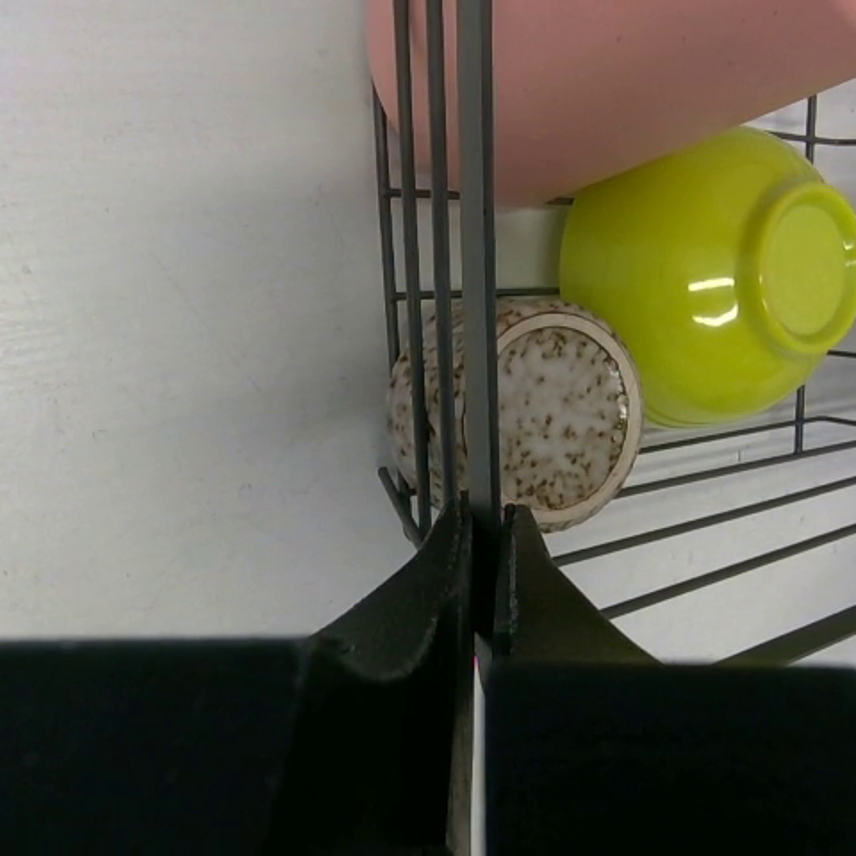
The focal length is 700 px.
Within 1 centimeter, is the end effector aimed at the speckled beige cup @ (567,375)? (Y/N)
N
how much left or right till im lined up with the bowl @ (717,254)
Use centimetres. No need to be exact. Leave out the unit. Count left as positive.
-6
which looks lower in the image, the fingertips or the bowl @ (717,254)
the fingertips
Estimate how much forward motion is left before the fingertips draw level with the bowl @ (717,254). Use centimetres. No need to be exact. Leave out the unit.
9
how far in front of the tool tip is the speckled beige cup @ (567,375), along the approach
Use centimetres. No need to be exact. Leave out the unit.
6
